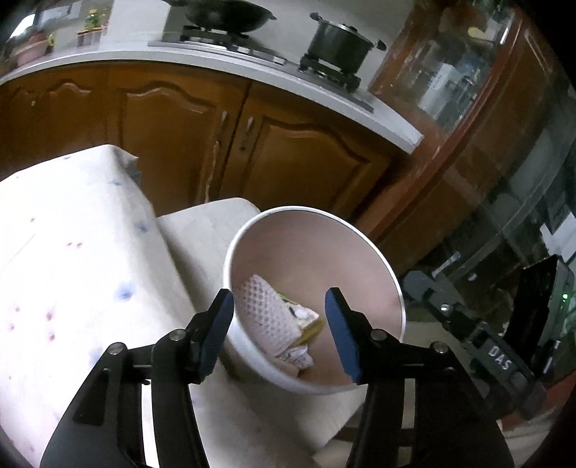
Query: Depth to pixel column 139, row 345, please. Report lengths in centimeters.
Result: 13.0 cm
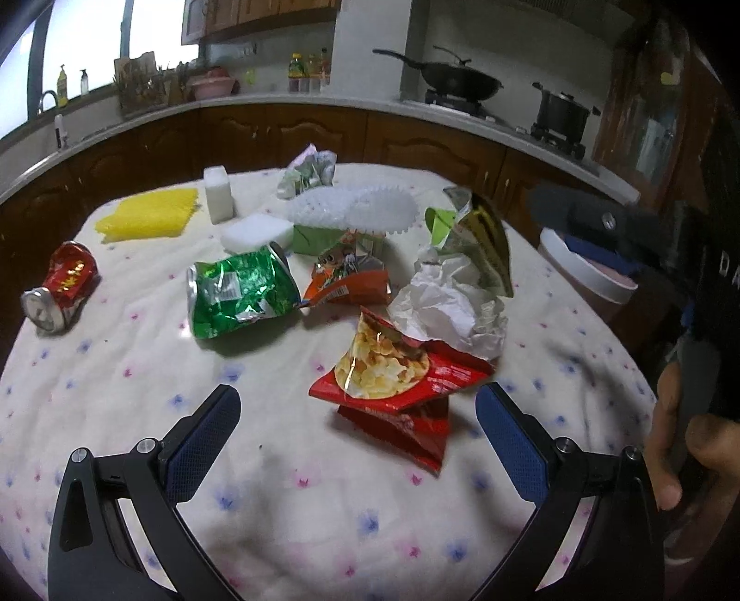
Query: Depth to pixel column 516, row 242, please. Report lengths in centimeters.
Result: 34.7 cm
